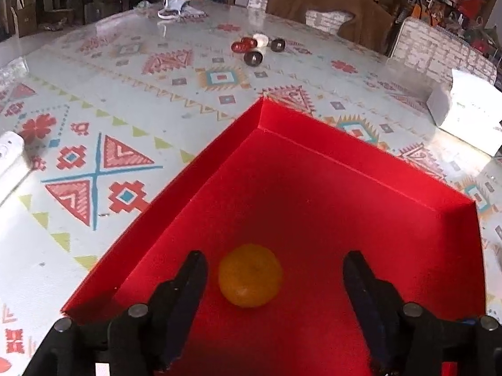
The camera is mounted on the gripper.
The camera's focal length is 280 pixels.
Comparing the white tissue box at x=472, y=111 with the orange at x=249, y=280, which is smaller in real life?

The orange.

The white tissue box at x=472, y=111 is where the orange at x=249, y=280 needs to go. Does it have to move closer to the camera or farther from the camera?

Farther.

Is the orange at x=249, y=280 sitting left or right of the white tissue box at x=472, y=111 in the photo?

Left.

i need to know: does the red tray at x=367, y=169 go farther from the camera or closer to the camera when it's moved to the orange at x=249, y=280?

Closer.

